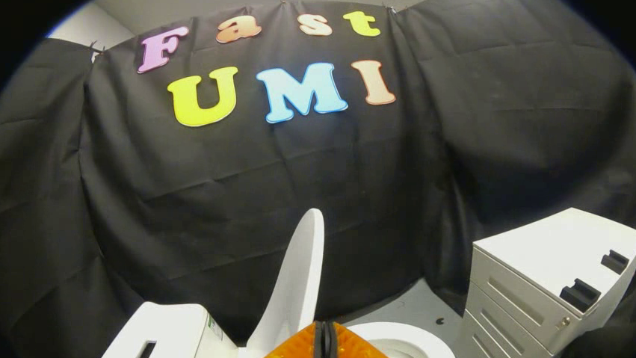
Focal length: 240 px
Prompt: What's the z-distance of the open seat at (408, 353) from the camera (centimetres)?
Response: Close to 38.3 cm.

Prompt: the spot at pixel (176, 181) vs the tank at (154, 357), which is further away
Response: I'd go with the spot at pixel (176, 181).

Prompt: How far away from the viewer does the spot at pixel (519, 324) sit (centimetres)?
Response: Estimated at 29.9 cm.

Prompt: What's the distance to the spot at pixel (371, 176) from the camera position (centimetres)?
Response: Maybe 114.3 cm.

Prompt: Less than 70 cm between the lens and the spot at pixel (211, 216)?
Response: No.

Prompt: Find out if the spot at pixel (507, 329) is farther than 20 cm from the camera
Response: Yes.

